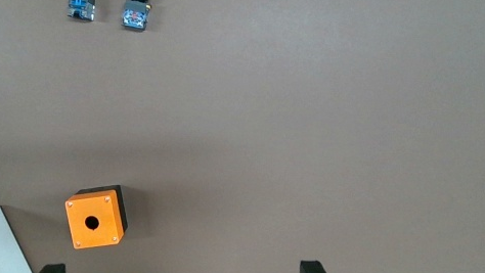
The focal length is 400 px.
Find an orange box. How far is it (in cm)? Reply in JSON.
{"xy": [95, 211], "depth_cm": 60.6}
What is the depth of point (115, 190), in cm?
63.5
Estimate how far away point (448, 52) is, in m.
0.622
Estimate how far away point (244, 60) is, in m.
0.634
